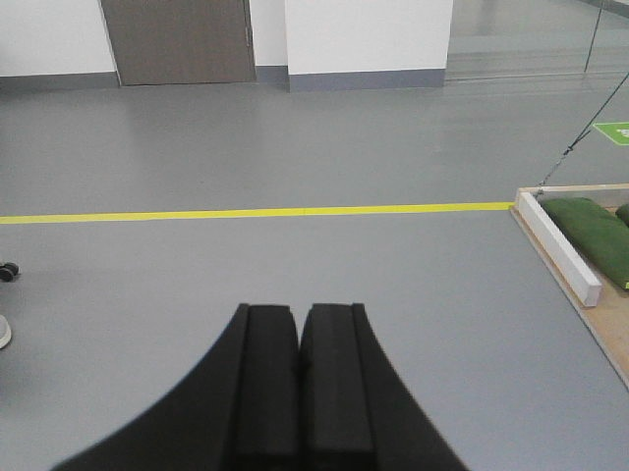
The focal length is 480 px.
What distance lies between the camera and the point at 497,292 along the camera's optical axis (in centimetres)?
140.3

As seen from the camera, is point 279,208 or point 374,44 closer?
point 279,208

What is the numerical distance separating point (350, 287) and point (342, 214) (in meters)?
0.412

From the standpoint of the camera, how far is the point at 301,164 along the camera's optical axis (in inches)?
85.58

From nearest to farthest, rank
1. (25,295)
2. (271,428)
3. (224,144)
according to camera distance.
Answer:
(271,428), (25,295), (224,144)

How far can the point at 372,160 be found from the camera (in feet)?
7.104

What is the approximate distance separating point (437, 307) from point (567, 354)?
1.082 ft

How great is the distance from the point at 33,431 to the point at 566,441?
45.63 inches

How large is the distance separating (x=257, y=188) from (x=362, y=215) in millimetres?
474

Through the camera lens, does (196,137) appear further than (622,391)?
Yes

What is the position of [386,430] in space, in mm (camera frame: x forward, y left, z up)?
(96, -17, -43)

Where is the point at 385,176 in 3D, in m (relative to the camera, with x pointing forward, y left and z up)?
(2.041, -0.354, 0.157)

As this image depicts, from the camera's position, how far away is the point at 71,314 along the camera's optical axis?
1418 millimetres

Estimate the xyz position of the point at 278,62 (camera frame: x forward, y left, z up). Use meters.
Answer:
(3.179, 0.151, 0.989)

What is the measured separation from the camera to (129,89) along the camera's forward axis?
3231 mm

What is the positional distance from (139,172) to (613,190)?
1.885 m

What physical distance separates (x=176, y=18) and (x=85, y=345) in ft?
7.770

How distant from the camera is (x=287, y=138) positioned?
2.419 meters

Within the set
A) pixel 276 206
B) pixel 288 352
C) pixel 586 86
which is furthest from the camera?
pixel 586 86

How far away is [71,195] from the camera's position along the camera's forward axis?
6.697ft

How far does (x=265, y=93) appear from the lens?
9.912 ft

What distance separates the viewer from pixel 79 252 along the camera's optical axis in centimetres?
167.7

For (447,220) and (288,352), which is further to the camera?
(447,220)
